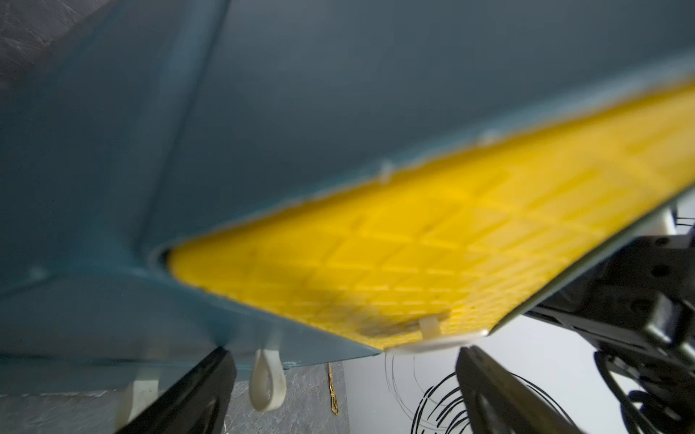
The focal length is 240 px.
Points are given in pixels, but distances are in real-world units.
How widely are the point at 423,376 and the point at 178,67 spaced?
61.8cm

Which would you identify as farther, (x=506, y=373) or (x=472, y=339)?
(x=472, y=339)

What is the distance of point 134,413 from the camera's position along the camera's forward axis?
0.118m

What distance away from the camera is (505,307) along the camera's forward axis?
0.097 metres

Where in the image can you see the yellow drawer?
[432, 244]

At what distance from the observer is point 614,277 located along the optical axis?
13.1cm

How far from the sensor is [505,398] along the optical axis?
6.7 cm

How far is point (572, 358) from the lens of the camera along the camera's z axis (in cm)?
46.0

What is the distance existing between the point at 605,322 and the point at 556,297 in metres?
0.020

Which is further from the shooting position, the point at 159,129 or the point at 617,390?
the point at 617,390

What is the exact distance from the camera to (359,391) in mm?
543

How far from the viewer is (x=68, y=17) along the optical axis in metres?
0.175

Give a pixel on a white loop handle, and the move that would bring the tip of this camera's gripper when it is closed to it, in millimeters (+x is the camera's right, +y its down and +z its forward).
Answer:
[266,379], offset (-34, 13, 8)

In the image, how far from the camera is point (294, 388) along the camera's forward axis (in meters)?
0.327

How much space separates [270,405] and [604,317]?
16.3 centimetres

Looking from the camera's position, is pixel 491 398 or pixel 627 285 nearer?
pixel 491 398

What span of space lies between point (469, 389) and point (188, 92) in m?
0.117

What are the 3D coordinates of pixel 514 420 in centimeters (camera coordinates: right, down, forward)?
(4.4, 4.9, 6.4)

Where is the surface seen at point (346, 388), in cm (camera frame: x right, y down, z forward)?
(0.4, 35.9, 55.2)
